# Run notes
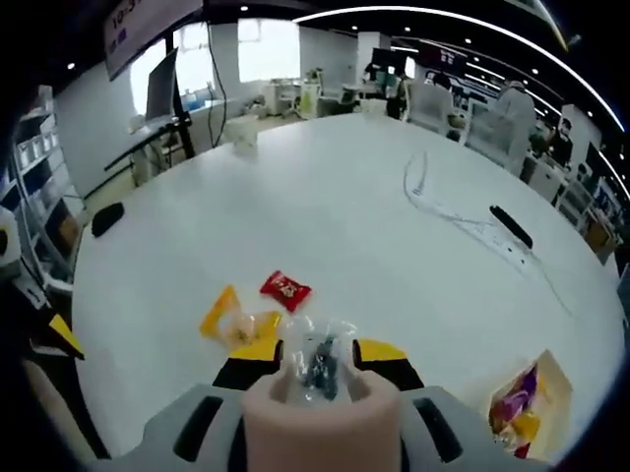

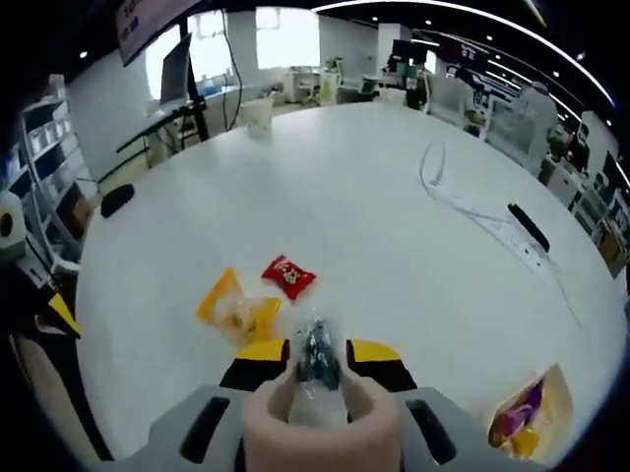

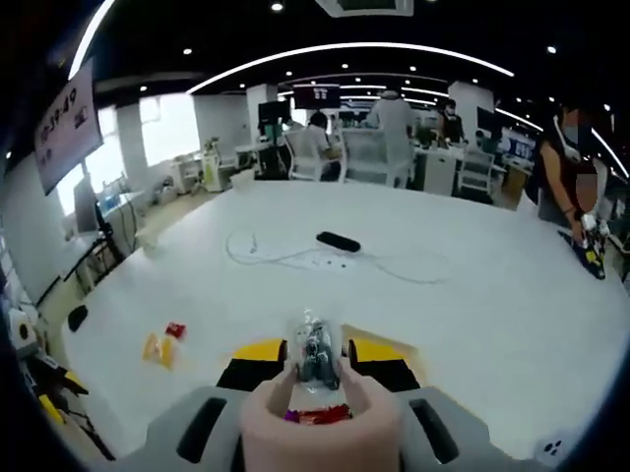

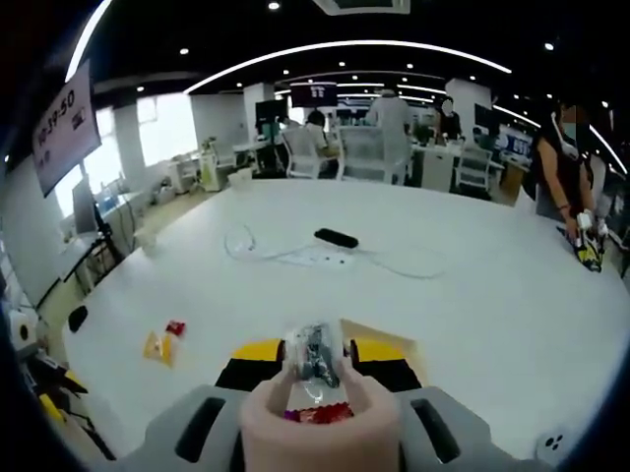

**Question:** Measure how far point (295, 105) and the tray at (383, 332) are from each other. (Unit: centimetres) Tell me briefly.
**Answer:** Close to 282.6 centimeters.

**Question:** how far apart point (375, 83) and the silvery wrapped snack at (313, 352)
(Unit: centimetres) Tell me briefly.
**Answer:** About 682.2 centimeters.

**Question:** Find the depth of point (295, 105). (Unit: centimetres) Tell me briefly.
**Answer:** That's 229.2 centimeters.

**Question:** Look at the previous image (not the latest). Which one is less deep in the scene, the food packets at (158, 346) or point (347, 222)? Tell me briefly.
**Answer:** Going with the food packets at (158, 346).

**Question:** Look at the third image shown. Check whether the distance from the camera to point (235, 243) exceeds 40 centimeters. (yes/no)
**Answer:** yes

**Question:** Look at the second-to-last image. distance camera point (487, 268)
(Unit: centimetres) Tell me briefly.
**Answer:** The depth is 38.5 centimeters.

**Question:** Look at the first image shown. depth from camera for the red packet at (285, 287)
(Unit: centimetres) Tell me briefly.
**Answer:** It's 18.3 centimeters away.

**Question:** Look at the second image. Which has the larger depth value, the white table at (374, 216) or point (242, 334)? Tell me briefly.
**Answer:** I'd go with the white table at (374, 216).

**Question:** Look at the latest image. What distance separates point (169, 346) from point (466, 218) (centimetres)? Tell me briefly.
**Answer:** Straight line: 86.7 centimeters.

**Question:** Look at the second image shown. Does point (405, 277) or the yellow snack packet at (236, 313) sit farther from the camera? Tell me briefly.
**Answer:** point (405, 277)

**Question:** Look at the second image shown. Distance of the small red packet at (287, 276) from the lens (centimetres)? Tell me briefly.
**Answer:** Maybe 17.1 centimeters.

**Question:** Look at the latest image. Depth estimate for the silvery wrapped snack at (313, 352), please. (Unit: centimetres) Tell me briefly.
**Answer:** Roughly 11.3 centimeters from the viewpoint.

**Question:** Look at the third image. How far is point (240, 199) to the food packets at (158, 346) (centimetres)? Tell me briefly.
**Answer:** About 73.2 centimeters.

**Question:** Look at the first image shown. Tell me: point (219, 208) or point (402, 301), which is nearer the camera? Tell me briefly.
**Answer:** It's point (402, 301).

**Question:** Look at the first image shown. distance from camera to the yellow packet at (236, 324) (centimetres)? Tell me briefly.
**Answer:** It's roughly 14.6 centimeters from the lens.

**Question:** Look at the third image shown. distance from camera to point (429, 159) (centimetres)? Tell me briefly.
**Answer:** 216.5 centimeters, roughly.

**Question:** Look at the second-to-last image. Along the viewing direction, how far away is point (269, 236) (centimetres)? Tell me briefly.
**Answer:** About 56.8 centimeters from the camera.

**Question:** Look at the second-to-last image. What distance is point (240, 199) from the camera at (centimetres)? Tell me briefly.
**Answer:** About 86.8 centimeters.

